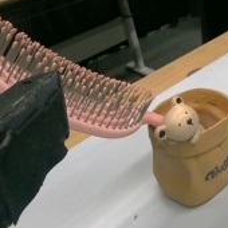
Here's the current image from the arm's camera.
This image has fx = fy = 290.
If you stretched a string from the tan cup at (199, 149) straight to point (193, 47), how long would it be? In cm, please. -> 192.0
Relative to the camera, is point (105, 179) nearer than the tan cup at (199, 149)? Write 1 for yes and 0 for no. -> 0
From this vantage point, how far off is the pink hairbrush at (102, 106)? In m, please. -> 0.198
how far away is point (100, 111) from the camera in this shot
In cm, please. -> 19.5
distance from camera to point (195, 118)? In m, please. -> 0.207
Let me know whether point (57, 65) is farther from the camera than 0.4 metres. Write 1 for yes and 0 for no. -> 0
